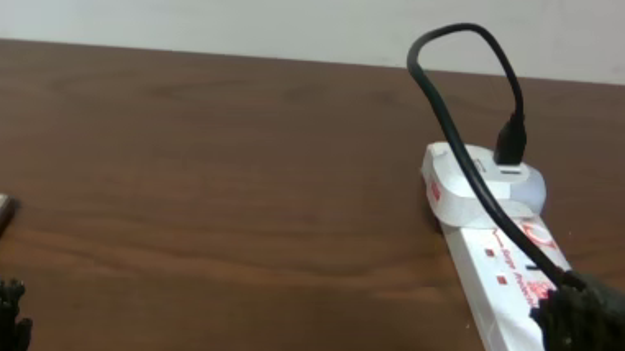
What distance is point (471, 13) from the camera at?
approximately 58.3 cm
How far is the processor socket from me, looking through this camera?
processor socket not found
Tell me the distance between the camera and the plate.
not in this picture
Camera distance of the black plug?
approximately 34.5 cm
